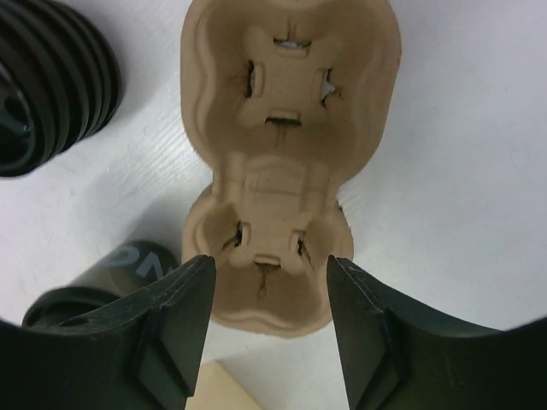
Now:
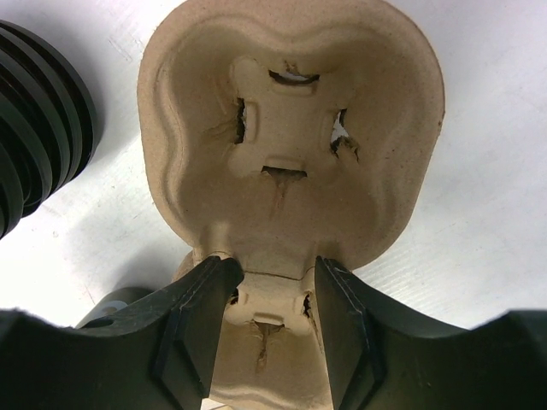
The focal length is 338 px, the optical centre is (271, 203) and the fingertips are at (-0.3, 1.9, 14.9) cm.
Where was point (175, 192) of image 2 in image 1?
[202, 122]
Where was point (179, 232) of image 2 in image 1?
[204, 155]
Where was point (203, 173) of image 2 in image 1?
[222, 114]
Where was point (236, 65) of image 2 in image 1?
[248, 32]
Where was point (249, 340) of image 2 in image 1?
[250, 277]
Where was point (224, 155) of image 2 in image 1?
[236, 103]
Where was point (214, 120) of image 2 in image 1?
[232, 70]
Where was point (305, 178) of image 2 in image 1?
[300, 126]
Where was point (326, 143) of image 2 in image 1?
[316, 96]
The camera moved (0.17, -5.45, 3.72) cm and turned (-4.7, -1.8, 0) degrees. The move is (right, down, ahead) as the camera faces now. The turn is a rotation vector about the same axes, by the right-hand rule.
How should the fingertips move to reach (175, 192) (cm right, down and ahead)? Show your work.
Same point in image 1: (202, 122)
Lens distortion: small
Without the rotation = (202, 122) rotated by (4.7, 1.8, 0) degrees = (212, 93)
Shift in y = 93 - 192 = -99 px
Pixels from centre = 93 - 203 = -110 px
Depth = (focal length * move down - pixels from centre * move ahead) / shift = (338 * (-5.45) - (-110) * 3.72) / (-99) = (-1842.1 - (-409.2)) / (-99) = -1432.9 / (-99) = 14.5 cm
Right of the camera = (x - centre x) * depth / focal length = (175 - 271) * 14.5 / 338 = -4.1 cm
Down from the camera = (y - centre y) * depth / focal length = (192 - 203) * 14.5 / 338 = -0.5 cm
Offset = (right, down, depth) - fingertips = (-4.1, -0.5, 14.5) - (-0.3, 1.9, 14.9) = (-3.8, -2.4, -0.4) cm
Between the fingers? no
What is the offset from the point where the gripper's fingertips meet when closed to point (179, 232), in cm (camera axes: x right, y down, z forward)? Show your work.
Same point in image 1: (204, 155)
Lens distortion: small
Without the rotation = (204, 155) rotated by (4.7, 1.8, 0) degrees = (214, 127)
Shift in y = 127 - 232 = -105 px
Pixels from centre = 127 - 203 = -76 px
Depth = (focal length * move down - pixels from centre * move ahead) / shift = (338 * (-5.45) - (-76) * 3.72) / (-105) = (-1842.1 - (-282.72)) / (-105) = -1559.38 / (-105) = 14.9 cm
Right of the camera = (x - centre x) * depth / focal length = (179 - 271) * 14.9 / 338 = -4.1 cm
Down from the camera = (y - centre y) * depth / focal length = (232 - 203) * 14.9 / 338 = 1.3 cm
Offset = (right, down, depth) - fingertips = (-4.1, 1.3, 14.9) - (-0.3, 1.9, 14.9) = (-3.8, -0.6, 0.0) cm
Between the fingers? maybe
